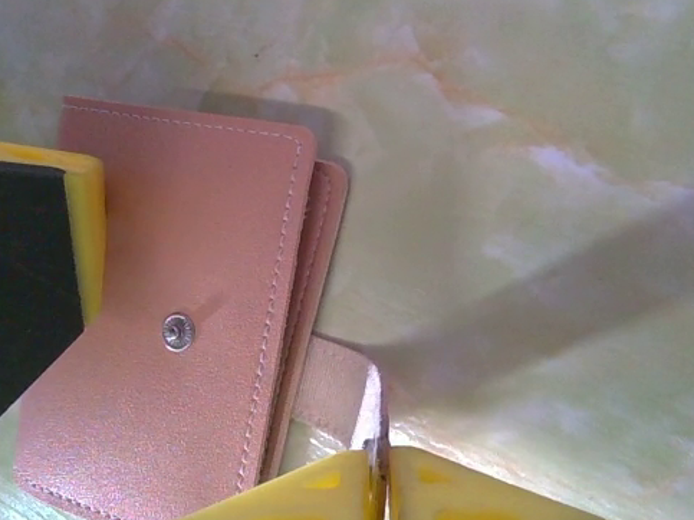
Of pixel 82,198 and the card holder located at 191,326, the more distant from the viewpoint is the card holder located at 191,326.
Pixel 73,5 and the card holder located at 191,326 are 0.10 meters apart.
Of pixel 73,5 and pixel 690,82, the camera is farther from pixel 73,5.
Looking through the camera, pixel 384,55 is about 0.13 meters away.
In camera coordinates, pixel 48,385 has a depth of 0.16 meters.
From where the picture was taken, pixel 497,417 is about 0.12 meters away.
